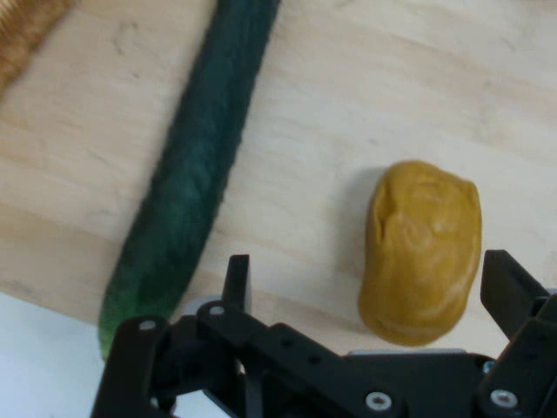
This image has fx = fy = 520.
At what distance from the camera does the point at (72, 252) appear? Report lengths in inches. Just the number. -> 10.9
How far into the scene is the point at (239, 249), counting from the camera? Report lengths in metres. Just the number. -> 0.280
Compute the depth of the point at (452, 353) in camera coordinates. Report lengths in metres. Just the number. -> 0.119
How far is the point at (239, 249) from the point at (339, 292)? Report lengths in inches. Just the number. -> 2.3
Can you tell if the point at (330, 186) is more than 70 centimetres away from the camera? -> no
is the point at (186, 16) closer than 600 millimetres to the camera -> yes
